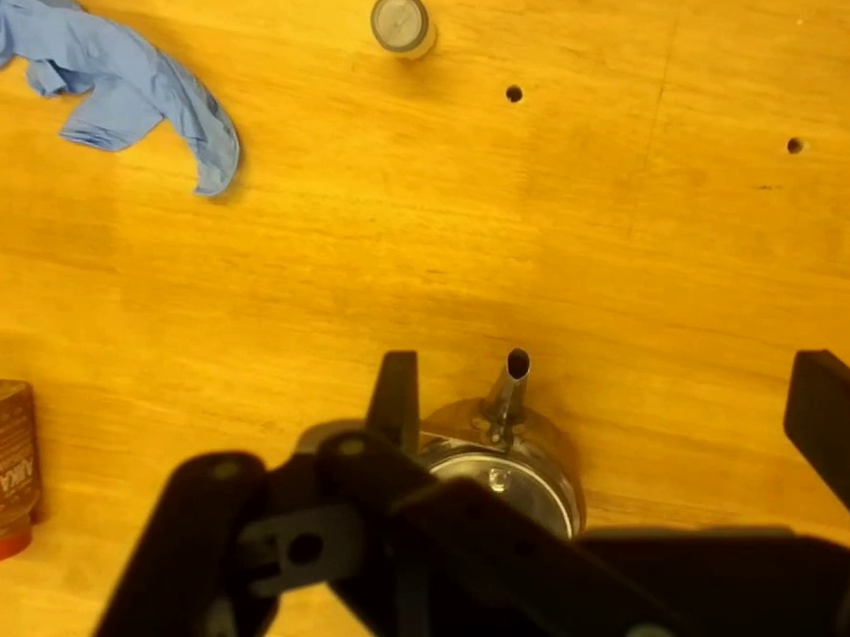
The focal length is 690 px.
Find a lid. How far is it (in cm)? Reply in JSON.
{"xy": [399, 13], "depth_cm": 33.4}
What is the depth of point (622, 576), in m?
0.077
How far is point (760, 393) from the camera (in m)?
0.418
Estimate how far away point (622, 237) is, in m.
0.404
